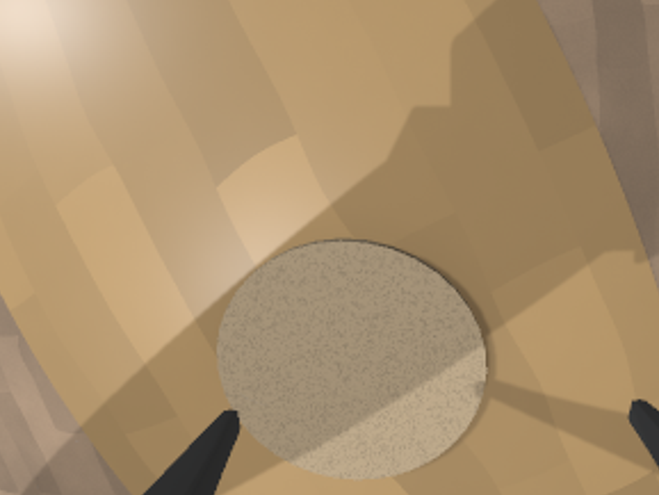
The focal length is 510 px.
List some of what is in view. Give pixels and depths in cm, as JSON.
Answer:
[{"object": "coaster", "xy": [352, 359], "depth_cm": 17.3}]

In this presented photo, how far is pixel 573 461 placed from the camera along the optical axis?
17.6 cm

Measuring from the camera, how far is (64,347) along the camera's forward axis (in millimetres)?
197

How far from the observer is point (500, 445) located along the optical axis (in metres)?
0.178

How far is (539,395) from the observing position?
0.171 m

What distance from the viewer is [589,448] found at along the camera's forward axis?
174 mm

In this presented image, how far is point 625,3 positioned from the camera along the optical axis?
134 mm

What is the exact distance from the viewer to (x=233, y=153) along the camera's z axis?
165 millimetres
